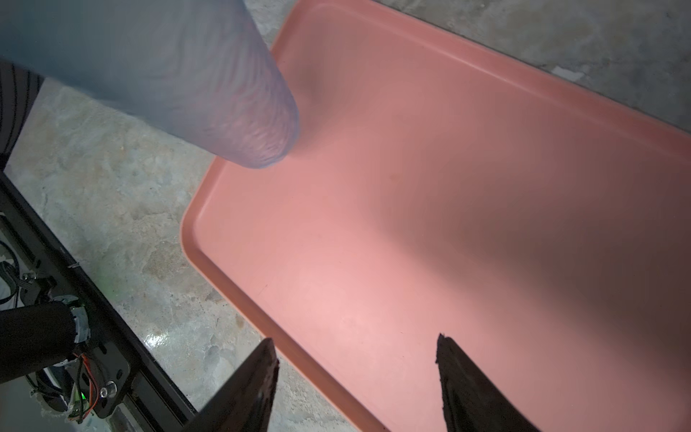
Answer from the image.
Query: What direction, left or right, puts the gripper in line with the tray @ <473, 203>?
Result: right
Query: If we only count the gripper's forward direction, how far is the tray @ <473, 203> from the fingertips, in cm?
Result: 10.5
